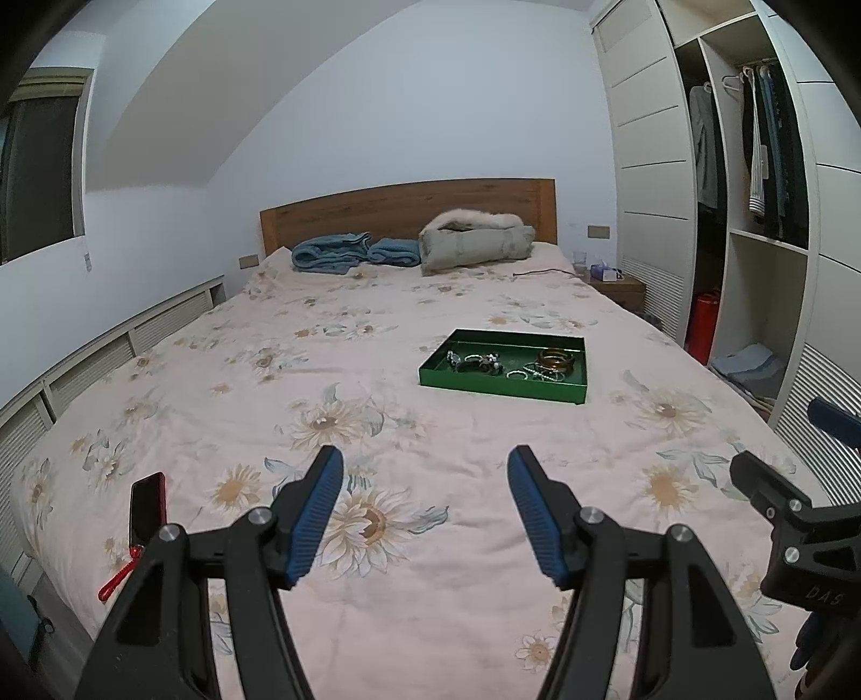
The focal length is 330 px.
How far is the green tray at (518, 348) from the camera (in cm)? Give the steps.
True size: about 31.4 cm
Edge pixels: (432, 354), (586, 371)
Apparent size = sqrt((586 - 432)^2 + (371 - 354)^2) = 155 px
Depth = focal length * true size / apparent size = 330 * 31.4 / 155 = 66.9 cm
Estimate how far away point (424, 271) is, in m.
1.511
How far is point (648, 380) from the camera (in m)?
0.521
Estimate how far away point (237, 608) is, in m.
0.043
